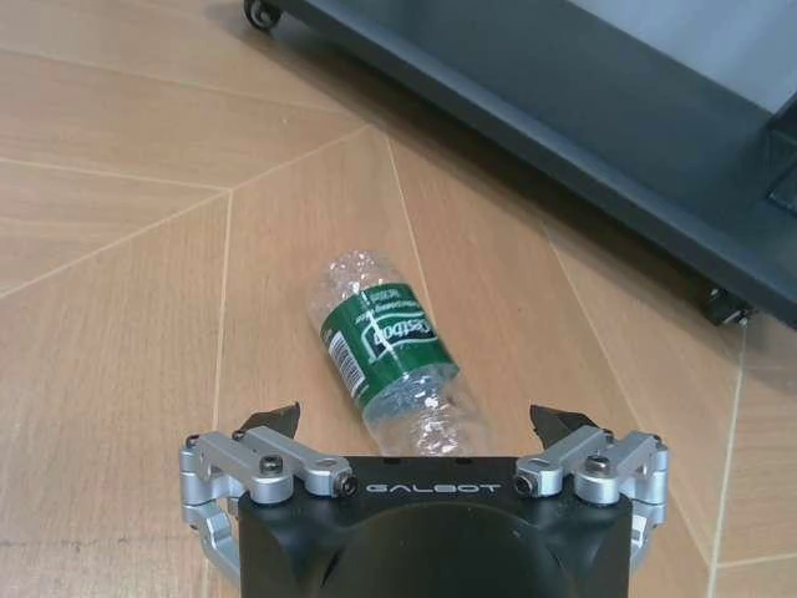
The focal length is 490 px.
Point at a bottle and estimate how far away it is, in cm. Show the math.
Location: (400, 374)
Edge pixels: (348, 388), (440, 340)
Size in the image = sqrt((440 - 348)^2 + (388 - 340)^2) = 104 px
True size ≈ 5.6 cm
Depth = focal length * true size / size in the image = 490 * 5.6 / 104 = 26.4 cm
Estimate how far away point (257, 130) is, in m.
0.415
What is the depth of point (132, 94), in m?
0.397
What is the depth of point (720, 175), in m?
0.440
